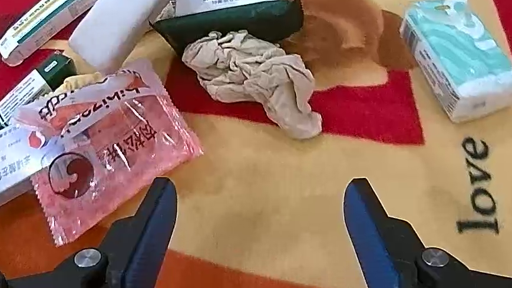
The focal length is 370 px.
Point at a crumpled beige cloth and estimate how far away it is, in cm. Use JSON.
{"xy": [258, 78], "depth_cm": 18.9}
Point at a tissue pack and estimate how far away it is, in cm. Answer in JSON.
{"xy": [461, 57], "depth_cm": 18.1}
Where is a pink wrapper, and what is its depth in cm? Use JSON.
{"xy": [111, 142], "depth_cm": 18.3}
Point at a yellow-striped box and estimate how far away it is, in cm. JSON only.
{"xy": [55, 13], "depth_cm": 27.9}
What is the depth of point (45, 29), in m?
0.275
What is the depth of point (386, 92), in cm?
20.7
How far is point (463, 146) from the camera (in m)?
0.177
